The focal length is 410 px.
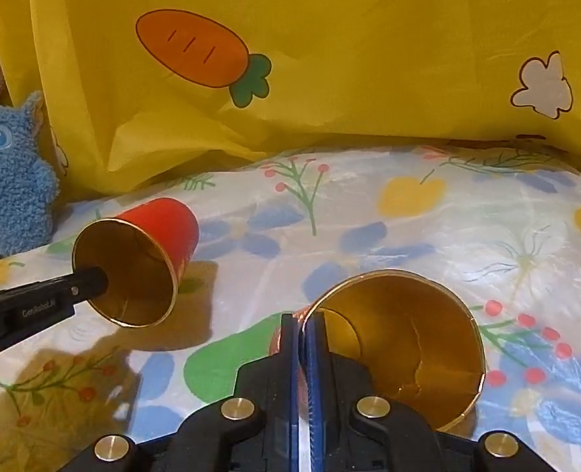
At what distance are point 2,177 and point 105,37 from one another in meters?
0.195

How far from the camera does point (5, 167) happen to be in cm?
38.4

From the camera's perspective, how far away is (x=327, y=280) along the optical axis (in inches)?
11.57

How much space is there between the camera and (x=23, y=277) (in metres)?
0.352

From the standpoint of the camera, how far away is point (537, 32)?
257 mm

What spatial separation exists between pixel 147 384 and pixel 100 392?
0.035 m

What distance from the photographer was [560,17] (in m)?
0.257

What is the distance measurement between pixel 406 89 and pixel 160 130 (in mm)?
265

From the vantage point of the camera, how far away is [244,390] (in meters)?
0.090

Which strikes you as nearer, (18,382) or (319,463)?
(319,463)

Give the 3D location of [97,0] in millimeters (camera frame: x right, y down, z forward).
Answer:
(-202, -242, 338)

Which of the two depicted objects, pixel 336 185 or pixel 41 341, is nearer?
pixel 41 341

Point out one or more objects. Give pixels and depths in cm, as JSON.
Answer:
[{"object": "flower-print bed cover", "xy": [436, 227], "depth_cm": 30.8}]

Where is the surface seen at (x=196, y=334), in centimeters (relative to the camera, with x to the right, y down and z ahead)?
(-6.4, 6.7, 26.8)

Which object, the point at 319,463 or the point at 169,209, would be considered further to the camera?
the point at 169,209

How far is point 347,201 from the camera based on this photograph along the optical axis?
0.373 metres

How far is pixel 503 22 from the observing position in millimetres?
257

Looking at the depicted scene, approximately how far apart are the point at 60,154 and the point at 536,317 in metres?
0.501
